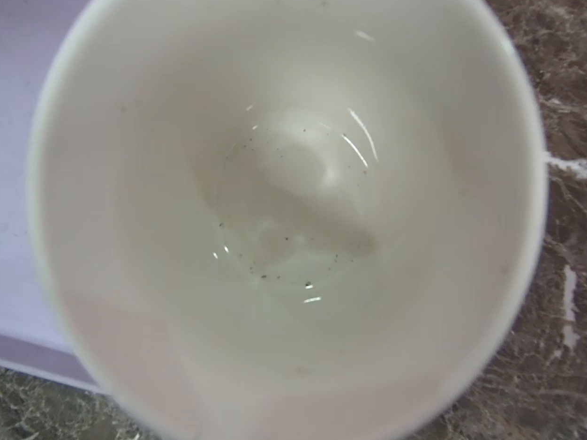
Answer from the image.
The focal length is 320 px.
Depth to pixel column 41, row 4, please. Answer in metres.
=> Estimated at 0.169m.
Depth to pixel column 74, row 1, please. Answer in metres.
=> Estimated at 0.169m.
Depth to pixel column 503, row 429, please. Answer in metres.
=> Estimated at 0.167m.
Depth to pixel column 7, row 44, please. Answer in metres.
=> Estimated at 0.169m.
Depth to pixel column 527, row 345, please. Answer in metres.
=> Estimated at 0.167m.
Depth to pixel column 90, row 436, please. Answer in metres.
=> Estimated at 0.169m.
